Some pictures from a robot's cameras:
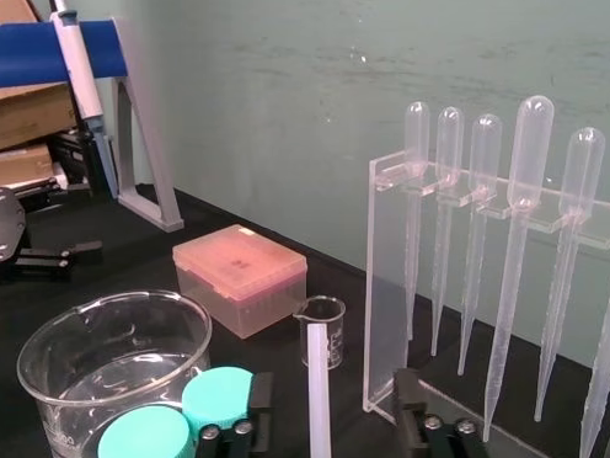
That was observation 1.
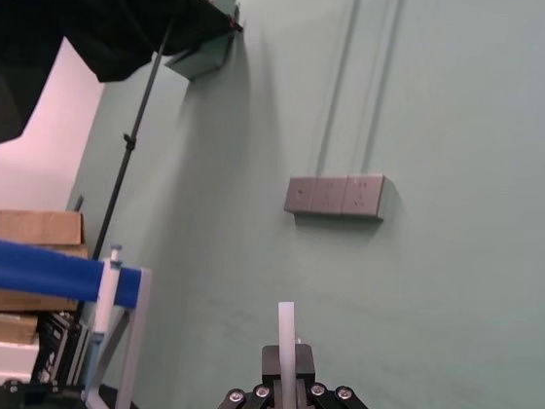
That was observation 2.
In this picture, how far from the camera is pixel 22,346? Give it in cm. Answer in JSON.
{"estimate_cm": 147.9}
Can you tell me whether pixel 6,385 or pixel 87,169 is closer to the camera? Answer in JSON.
{"estimate": "pixel 6,385"}
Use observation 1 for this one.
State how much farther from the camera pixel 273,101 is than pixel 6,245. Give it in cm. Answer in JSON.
{"estimate_cm": 64.4}
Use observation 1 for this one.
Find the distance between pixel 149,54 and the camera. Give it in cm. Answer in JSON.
{"estimate_cm": 132.9}
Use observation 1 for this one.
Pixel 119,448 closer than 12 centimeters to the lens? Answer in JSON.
{"estimate": false}
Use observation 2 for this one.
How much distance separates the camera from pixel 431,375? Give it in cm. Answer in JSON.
{"estimate_cm": 64.4}
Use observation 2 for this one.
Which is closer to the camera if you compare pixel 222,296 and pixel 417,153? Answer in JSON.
{"estimate": "pixel 417,153"}
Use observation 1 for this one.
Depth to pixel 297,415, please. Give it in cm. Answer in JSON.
{"estimate_cm": 35.6}
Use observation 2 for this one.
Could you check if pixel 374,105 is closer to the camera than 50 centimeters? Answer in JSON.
{"estimate": false}
